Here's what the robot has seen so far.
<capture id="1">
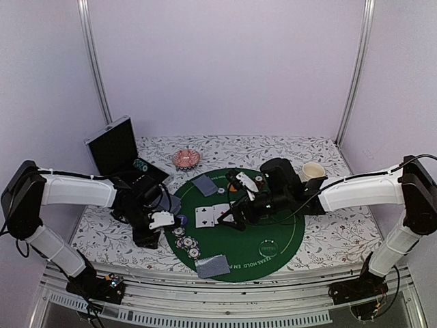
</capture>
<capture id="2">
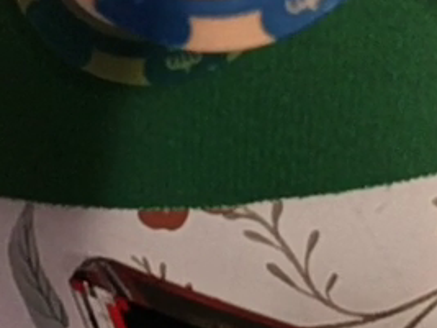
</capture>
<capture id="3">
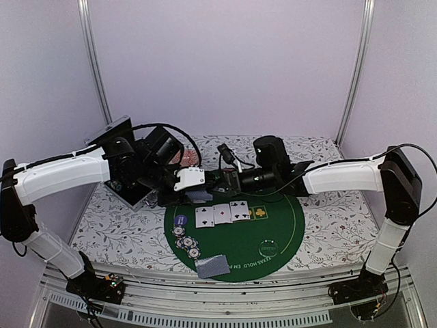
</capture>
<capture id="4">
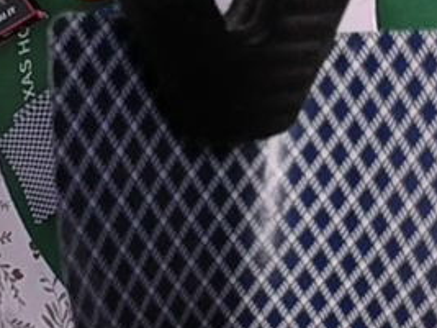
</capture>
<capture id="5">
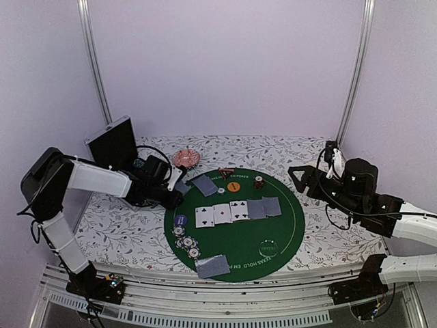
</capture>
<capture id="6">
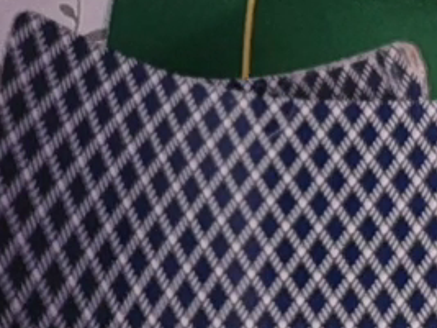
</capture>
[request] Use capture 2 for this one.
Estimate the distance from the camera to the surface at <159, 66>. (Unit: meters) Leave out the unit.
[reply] 0.070
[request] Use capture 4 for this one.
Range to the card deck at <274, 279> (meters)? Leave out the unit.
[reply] 0.067
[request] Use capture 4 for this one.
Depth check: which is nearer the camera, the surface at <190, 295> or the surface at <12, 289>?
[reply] surface at <190, 295>
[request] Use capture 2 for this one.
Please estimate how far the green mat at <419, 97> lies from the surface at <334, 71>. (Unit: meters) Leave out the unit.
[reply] 0.012
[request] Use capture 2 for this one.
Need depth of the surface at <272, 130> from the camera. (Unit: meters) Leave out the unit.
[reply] 0.078
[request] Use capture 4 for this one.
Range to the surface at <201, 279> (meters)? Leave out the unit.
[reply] 0.067
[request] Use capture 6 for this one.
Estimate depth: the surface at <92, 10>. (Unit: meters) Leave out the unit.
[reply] 0.144
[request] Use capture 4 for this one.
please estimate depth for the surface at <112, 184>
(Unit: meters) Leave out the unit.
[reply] 0.065
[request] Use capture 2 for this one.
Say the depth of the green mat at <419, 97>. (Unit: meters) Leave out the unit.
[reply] 0.073
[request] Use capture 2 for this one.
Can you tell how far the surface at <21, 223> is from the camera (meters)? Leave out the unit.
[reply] 0.094
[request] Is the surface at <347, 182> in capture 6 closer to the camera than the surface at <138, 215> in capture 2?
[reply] yes
